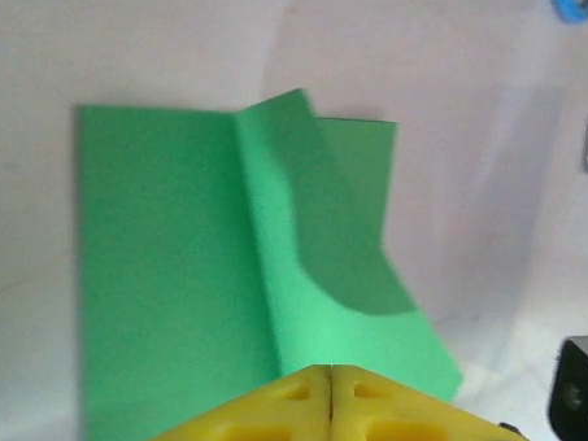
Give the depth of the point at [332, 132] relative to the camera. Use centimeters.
14.3 centimeters
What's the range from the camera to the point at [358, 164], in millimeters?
155 millimeters
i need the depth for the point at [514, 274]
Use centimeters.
28.7 centimeters
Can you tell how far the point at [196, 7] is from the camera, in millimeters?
104 millimeters
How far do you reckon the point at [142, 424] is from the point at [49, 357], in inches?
1.2 inches
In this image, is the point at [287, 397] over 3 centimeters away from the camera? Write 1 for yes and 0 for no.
1
